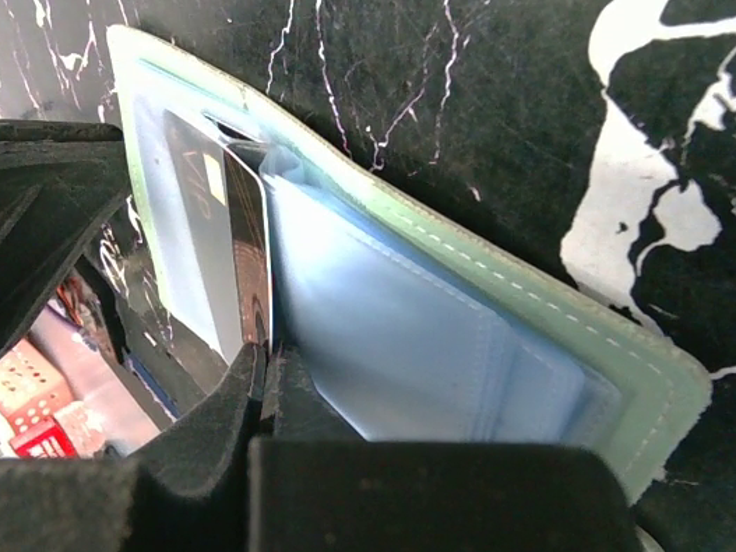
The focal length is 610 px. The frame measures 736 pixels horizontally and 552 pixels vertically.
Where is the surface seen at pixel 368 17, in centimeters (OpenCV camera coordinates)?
(0.0, -4.1, 9.8)

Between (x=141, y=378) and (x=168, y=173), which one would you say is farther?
(x=141, y=378)

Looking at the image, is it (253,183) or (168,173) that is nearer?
(253,183)

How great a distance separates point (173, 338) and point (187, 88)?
149mm

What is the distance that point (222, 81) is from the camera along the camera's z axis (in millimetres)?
133

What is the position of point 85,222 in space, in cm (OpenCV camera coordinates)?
(-8.8, -1.7, 18.0)

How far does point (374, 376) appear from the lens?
0.128m

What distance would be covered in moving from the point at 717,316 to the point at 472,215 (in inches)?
1.46

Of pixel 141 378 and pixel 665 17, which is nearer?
pixel 665 17

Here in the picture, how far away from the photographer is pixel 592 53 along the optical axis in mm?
76

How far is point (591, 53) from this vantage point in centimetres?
7.6

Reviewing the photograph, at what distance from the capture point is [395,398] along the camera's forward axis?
0.127m

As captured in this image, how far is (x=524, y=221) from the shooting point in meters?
0.095

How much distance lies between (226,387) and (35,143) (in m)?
0.104

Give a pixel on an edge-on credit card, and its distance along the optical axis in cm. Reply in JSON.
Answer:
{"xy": [249, 257], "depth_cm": 14.5}

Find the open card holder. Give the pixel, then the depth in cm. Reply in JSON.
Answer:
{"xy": [546, 312], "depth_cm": 9.3}

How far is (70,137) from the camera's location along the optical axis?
0.177 metres

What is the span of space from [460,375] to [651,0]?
0.211 ft

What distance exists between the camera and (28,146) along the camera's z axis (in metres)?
0.158
